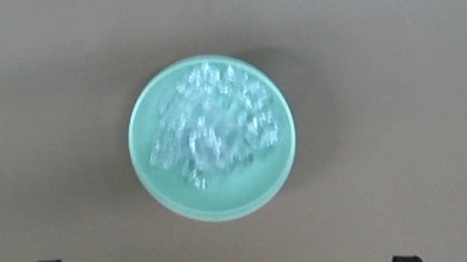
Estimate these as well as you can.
Operator: Measure the width of the ice seen at 217,125 from the image.
Robot: About 108 millimetres.
Operator: Estimate the distance from the camera to the ice seen at 217,125.
Robot: About 472 millimetres.
